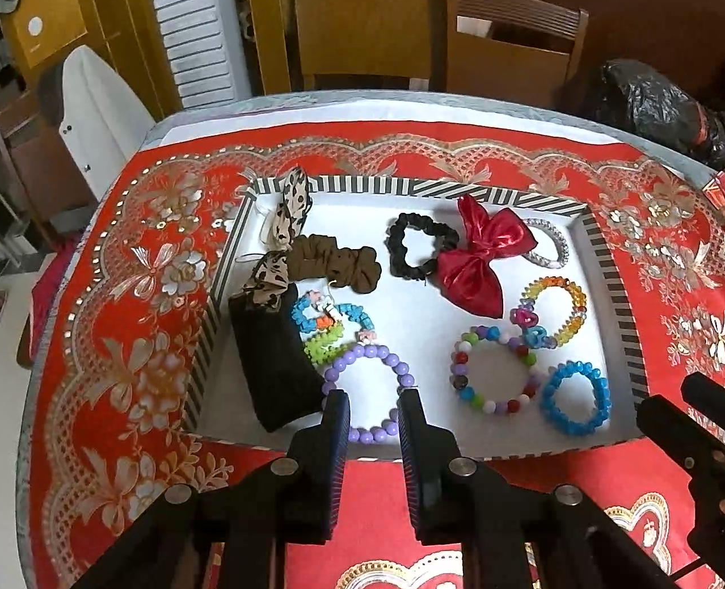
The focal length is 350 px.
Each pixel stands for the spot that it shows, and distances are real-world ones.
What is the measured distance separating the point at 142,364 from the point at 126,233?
169 mm

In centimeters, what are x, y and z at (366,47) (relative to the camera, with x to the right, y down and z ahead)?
(0.3, -62.8, 72.7)

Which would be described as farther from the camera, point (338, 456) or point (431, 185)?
point (431, 185)

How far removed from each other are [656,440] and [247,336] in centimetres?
24.7

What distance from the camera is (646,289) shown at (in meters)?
0.282

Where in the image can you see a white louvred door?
(194, 9)

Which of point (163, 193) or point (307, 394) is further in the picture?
point (163, 193)

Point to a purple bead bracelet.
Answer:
(370, 392)

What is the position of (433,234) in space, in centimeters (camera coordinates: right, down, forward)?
(6.3, -5.4, 30.1)

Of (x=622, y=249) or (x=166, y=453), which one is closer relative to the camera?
(x=166, y=453)

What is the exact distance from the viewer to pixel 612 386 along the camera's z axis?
0.226m

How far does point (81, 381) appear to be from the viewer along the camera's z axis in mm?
235

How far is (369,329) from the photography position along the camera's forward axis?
0.848 ft

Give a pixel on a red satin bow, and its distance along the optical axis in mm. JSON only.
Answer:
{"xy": [480, 256], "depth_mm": 272}

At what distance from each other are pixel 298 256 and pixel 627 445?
1.020 feet

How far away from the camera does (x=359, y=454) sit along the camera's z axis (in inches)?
8.29

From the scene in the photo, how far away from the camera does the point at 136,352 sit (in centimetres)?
25.1

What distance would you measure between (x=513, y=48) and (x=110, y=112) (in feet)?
3.129

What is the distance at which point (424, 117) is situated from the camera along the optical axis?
421mm

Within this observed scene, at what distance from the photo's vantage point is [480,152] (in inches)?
15.05
